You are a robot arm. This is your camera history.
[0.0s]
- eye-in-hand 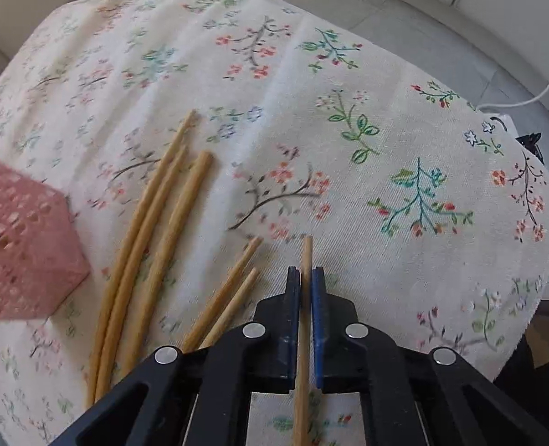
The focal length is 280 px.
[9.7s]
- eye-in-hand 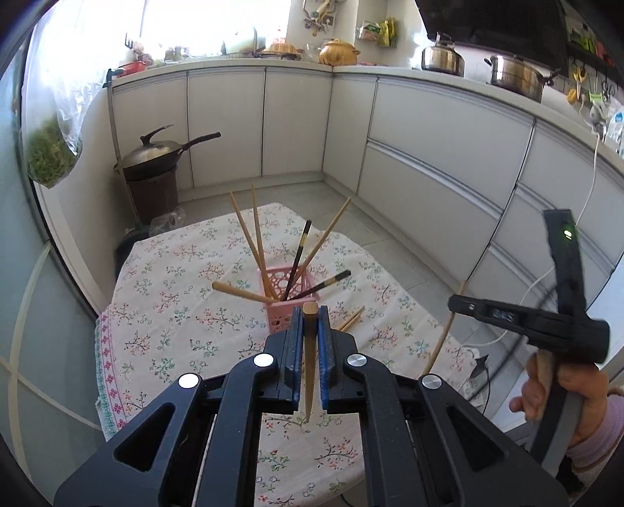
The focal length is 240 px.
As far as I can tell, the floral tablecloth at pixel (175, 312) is 0.39 metres from the camera.
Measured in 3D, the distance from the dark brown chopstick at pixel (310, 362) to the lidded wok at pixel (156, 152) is 1.00 metres.
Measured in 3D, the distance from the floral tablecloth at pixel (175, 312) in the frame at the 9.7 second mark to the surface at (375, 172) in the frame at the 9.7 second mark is 1.02 metres.
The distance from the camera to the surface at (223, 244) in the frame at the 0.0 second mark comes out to 0.14 metres.
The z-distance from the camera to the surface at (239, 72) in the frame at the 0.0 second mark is 0.16 metres.
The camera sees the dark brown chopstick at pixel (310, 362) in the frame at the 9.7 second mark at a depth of 0.13 metres.
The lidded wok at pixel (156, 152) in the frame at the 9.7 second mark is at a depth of 0.75 metres.
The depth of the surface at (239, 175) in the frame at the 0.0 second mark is 0.14 metres.
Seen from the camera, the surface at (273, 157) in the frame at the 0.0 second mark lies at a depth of 0.14 metres.
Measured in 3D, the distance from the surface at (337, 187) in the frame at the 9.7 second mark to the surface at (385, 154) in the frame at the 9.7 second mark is 0.49 metres.
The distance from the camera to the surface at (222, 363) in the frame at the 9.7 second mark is 0.32 metres.
